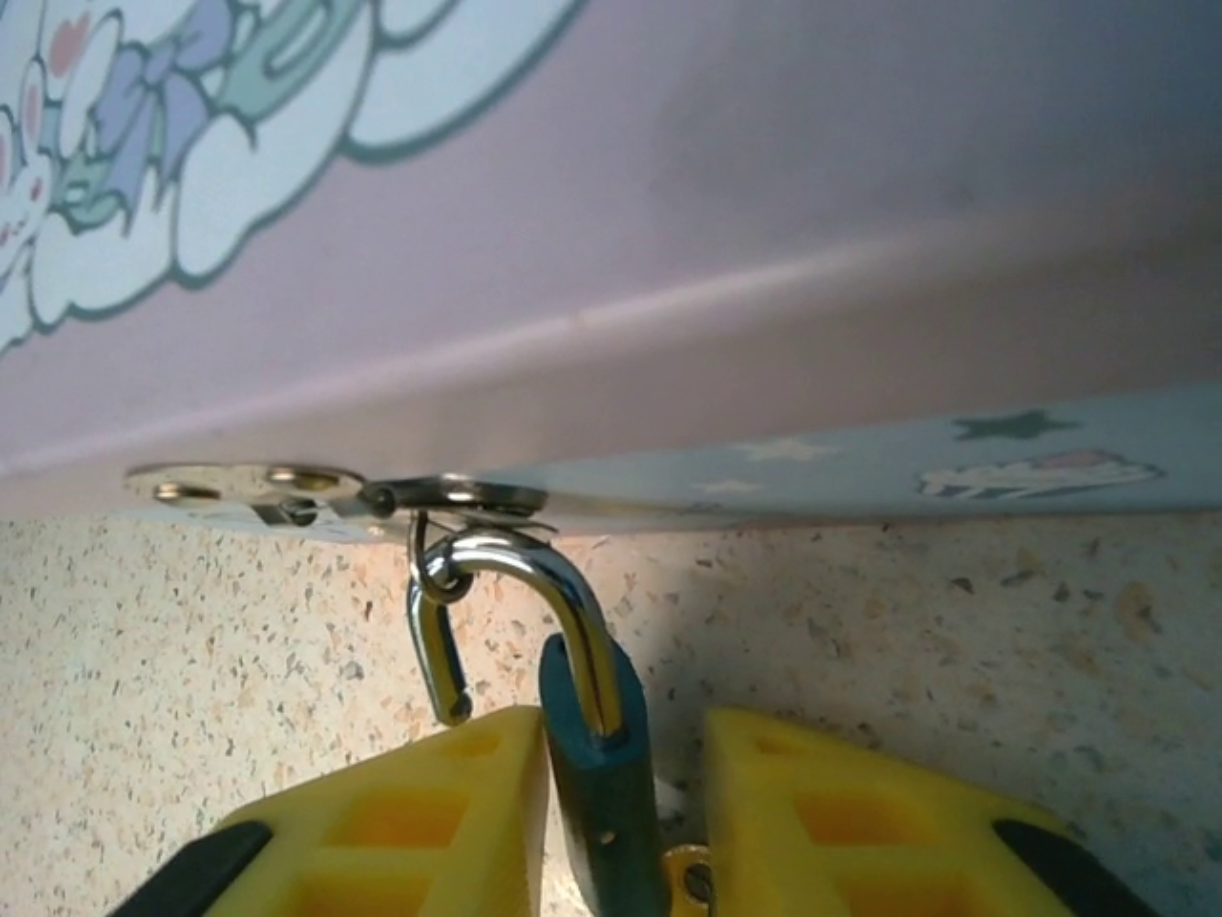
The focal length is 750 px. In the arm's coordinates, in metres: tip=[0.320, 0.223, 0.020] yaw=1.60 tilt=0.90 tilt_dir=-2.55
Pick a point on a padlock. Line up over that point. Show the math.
Padlock: pixel (602, 793)
Going straight down, the gripper lands at: (624, 743)
Offset right in the picture ≈ 0.004 m
Offset up in the picture ≈ -0.003 m
Picture right, in the arm's axes = (cos(yaw), sin(yaw)) = (cos(1.60), sin(1.60)) = (-0.029, 1.000)
Picture up, in the arm's axes = (-sin(yaw), cos(yaw)) = (-1.000, -0.029)
Move = offset right × picture right + offset up × picture up = 0.004 × (-0.029, 1.000) + (-0.003) × (-1.000, -0.029) = (0.003, 0.004) m
Target = tip + move = (0.320, 0.223) + (0.003, 0.004) = (0.323, 0.227) m
Length of the move = √(0.003² + 0.004²) = 0.005 m
Lined up before moving (within 0.02 m)? 0.005 < 0.02, so yes
